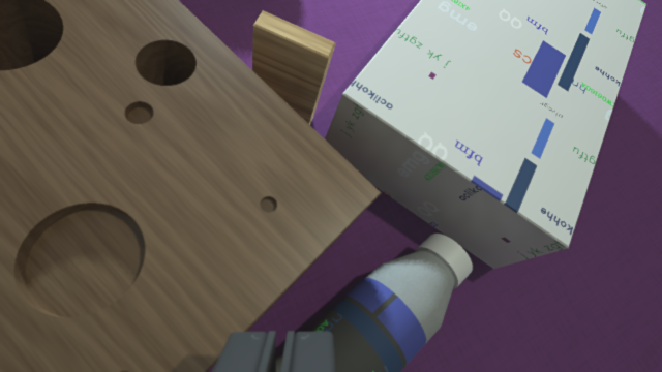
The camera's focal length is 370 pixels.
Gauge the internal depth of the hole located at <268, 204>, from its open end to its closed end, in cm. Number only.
0.3
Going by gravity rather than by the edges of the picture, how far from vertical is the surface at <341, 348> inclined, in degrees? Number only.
68
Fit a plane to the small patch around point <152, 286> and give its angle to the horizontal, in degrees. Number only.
0
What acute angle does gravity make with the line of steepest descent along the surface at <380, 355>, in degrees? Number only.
76
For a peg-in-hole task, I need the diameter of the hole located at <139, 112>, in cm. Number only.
1.1
